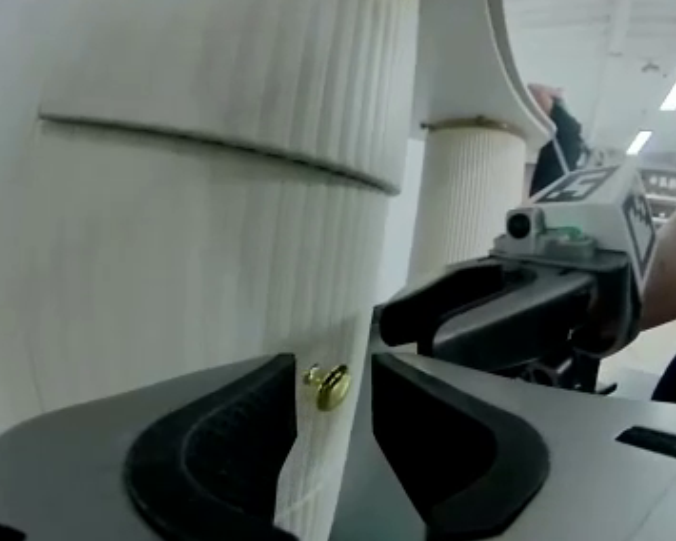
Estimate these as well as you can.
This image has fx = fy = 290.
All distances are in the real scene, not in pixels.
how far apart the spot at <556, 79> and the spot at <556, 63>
about 355 mm

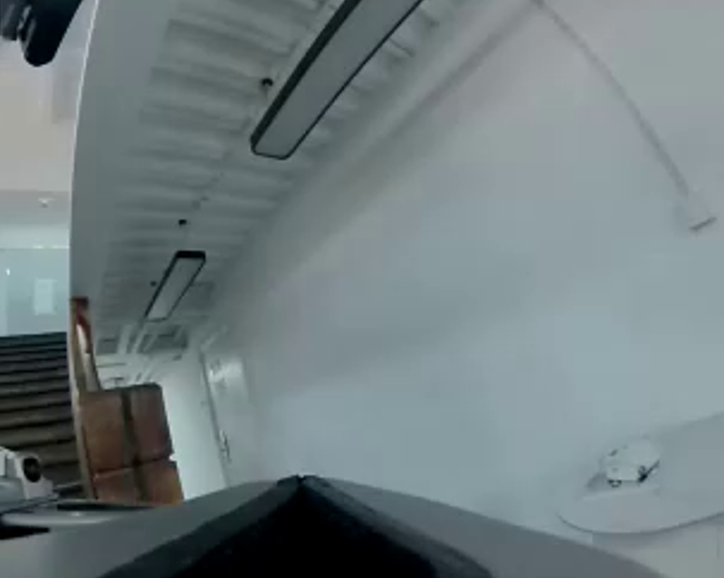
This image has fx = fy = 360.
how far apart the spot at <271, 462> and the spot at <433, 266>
about 2191 mm

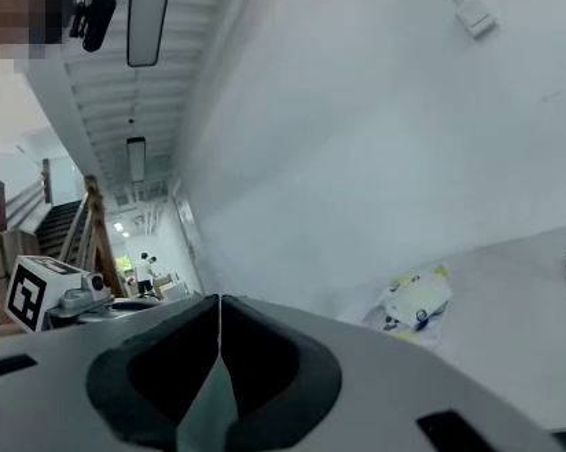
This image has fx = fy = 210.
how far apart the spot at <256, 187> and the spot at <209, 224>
about 1250 mm

